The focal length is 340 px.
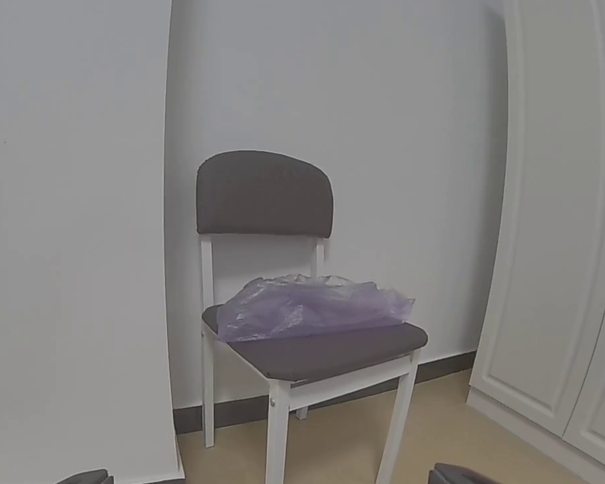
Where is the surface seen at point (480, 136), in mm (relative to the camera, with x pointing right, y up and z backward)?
(709, 438, -1317)

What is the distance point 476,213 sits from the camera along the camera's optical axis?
53.31 inches

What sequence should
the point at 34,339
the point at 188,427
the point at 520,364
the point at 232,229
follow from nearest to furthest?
the point at 34,339 < the point at 232,229 < the point at 188,427 < the point at 520,364

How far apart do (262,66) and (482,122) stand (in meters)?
0.926

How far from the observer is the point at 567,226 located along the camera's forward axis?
0.895m

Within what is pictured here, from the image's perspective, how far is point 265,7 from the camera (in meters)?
0.880

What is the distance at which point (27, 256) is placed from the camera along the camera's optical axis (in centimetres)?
45.9

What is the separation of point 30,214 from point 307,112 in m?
0.747

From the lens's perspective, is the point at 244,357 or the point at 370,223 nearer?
the point at 244,357

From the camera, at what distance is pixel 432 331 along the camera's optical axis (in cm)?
132.0

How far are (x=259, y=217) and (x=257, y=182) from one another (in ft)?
0.276

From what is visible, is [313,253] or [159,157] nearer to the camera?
[159,157]

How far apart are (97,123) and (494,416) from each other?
1418 millimetres

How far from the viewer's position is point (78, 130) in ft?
1.584

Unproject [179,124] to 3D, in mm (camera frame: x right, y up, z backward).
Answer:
(-296, 300, -815)

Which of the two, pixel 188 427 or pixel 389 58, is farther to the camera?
pixel 389 58

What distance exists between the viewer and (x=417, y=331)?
0.699 m

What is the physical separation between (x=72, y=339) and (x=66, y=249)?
159 mm

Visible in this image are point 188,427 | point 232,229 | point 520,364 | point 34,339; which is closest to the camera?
point 34,339

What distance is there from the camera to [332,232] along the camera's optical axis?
105.2 centimetres

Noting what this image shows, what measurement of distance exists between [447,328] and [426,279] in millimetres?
278

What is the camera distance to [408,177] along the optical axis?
1160 millimetres

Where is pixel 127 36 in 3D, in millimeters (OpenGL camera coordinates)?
(-278, 357, -501)
